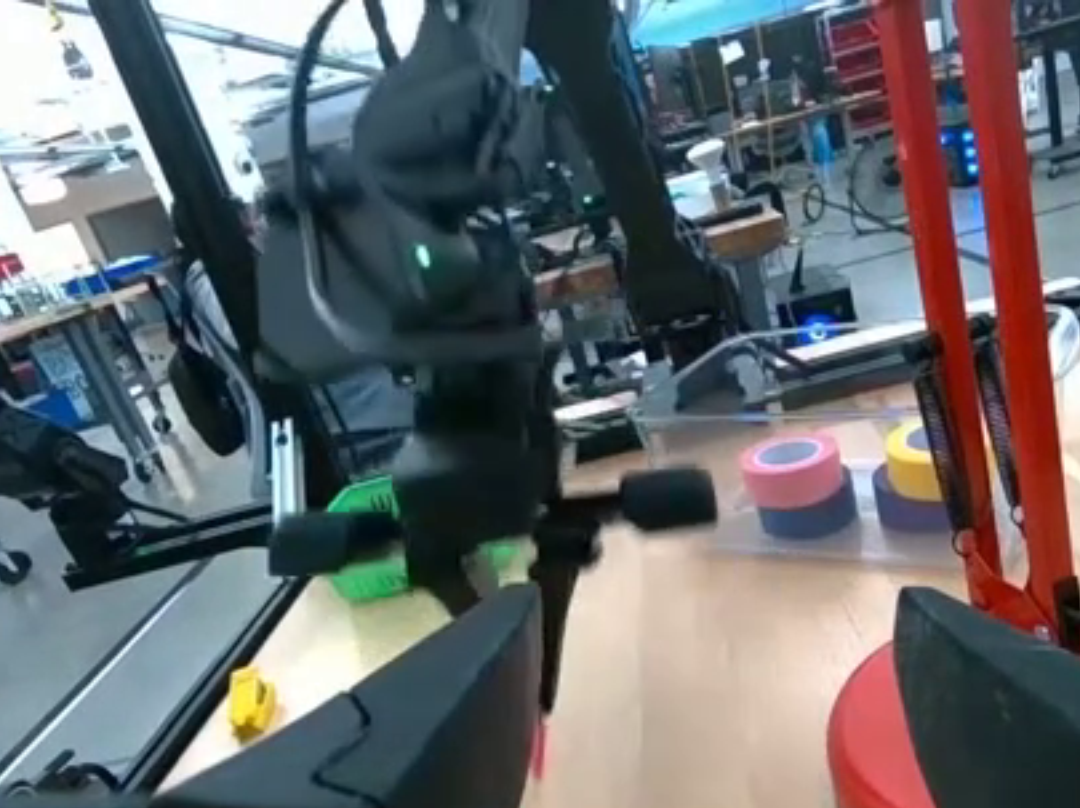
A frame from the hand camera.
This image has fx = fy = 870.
Q: What's the actual width across the pink tape roll at x=793, y=468 in centimetres? No need to be exact. Write numbers in words.
A: Six centimetres
Q: Please compute the straight-line distance between the blue tape roll at x=817, y=521 and the green basket at x=366, y=588. (Unit: centimetres) No need to be exact. Write numbers in words.
A: Thirty-three centimetres
Q: Tell me the distance from the camera to the blue tape roll at x=817, y=521. (Unit: centimetres) No need to be exact. Write numbers in words.
A: Fifty centimetres
Q: Which one is more in the foreground, the pink tape roll at x=793, y=468 or the green basket?
A: The pink tape roll
